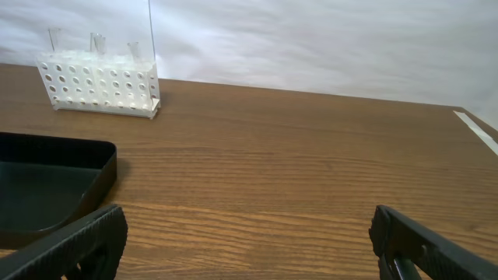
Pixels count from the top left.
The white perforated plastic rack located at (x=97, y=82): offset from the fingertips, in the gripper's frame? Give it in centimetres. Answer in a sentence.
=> The gripper should go 25.7 centimetres to the left, 3.8 centimetres down and 34.2 centimetres forward.
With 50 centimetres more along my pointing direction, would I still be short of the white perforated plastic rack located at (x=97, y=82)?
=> No.
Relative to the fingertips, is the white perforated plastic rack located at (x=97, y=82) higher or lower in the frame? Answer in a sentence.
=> In the frame, the white perforated plastic rack located at (x=97, y=82) appears higher than the fingertips.
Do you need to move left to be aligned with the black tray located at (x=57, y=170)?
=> Yes.
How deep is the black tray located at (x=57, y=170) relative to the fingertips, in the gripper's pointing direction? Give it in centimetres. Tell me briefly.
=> Approx. 19.6 centimetres.
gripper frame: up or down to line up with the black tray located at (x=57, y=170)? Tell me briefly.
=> Go down.
